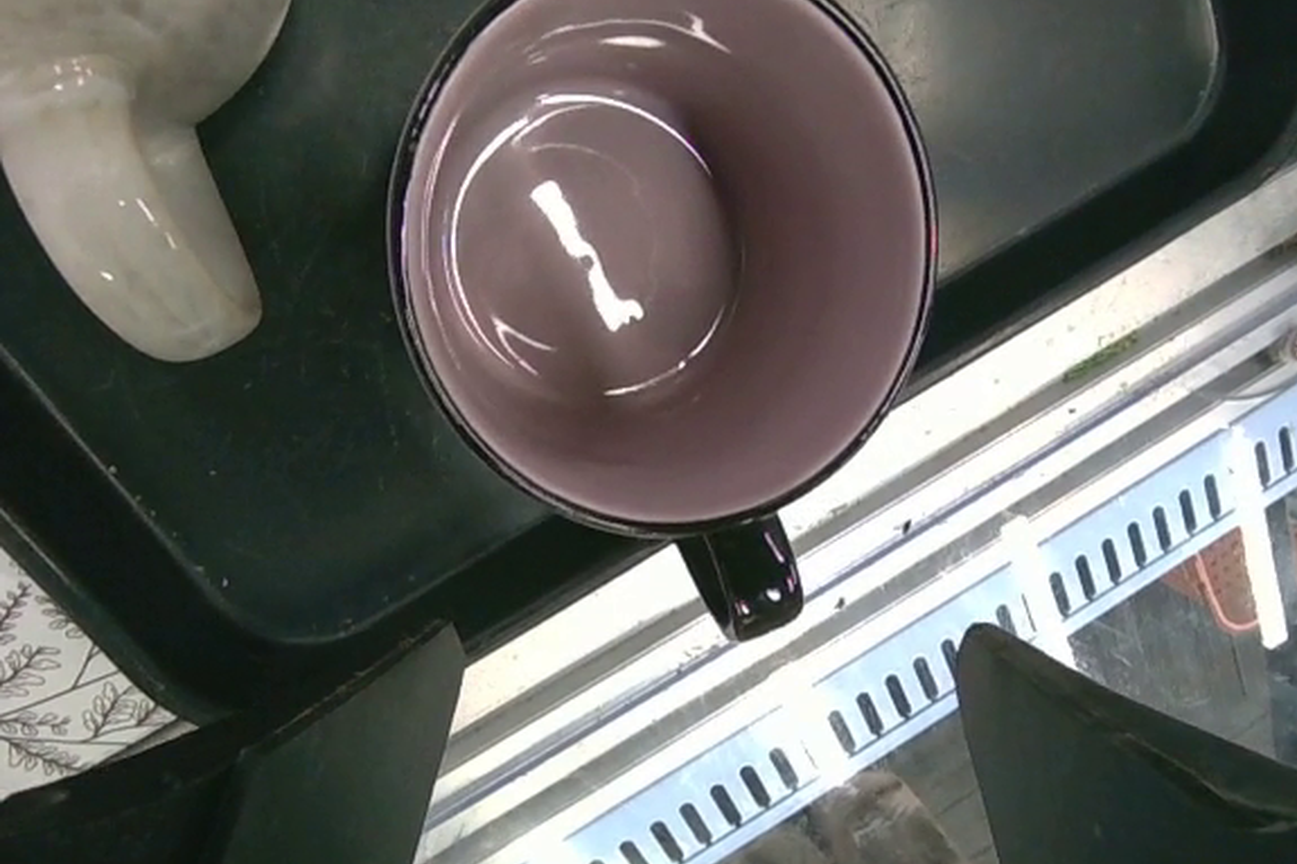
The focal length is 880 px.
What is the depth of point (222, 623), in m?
0.21
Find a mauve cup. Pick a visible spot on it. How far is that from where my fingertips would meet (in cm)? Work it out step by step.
Where the fingertips would meet: at (704, 645), depth ≈ 14.9 cm
Mauve cup: at (664, 235), depth ≈ 21.5 cm
Ahead = object depth − fingertip depth = 21.5 − 14.9 = 6.6 cm
Right of the fingertips ≈ -1.2 cm
Down from the fingertips ≈ -9.2 cm
Distance = √(ahead² + right² + down²) = √(6.6² + (-1.2)² + (-9.2)²) = 11.4 cm
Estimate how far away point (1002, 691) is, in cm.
12.7
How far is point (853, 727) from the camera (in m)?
0.28
